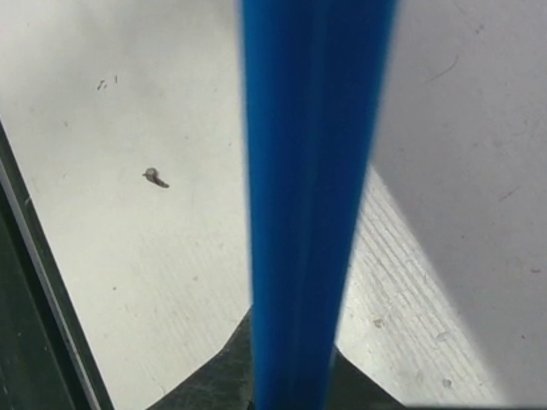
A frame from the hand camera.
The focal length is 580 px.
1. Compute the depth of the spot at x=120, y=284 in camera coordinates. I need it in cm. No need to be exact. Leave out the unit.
39
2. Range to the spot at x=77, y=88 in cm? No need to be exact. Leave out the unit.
44
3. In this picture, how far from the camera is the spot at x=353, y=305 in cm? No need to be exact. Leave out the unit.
29
